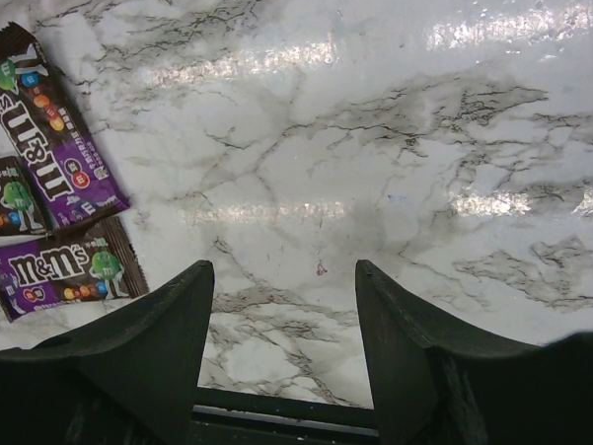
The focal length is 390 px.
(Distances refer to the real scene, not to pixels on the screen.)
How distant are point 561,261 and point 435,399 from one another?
0.631 feet

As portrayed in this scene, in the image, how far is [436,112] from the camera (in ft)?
0.663

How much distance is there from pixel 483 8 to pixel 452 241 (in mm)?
120

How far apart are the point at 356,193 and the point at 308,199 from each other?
3.0 cm

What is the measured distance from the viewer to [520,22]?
0.590 feet

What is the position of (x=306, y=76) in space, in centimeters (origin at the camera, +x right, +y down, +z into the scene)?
(0.5, -8.1, 21.3)

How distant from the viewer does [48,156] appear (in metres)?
0.252

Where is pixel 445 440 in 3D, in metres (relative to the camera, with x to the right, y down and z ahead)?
(0.026, 0.037, 0.066)

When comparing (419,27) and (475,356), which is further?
(419,27)

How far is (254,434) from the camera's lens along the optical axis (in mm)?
315

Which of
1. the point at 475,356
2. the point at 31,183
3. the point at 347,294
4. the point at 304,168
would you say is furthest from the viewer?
the point at 31,183

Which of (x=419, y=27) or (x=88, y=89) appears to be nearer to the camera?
(x=419, y=27)

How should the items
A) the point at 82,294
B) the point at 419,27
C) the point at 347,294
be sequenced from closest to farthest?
the point at 419,27, the point at 347,294, the point at 82,294

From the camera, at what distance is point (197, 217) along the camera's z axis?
259 millimetres

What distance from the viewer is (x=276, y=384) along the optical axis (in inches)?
11.41

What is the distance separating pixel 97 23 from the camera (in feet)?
0.764

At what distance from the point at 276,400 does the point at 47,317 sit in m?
0.208

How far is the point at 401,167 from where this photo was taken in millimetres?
215

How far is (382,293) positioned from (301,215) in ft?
0.452

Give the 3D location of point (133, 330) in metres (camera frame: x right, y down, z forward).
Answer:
(-0.035, 0.023, 0.083)

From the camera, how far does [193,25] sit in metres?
0.219

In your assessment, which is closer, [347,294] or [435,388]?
[435,388]

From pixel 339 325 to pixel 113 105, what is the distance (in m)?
0.206
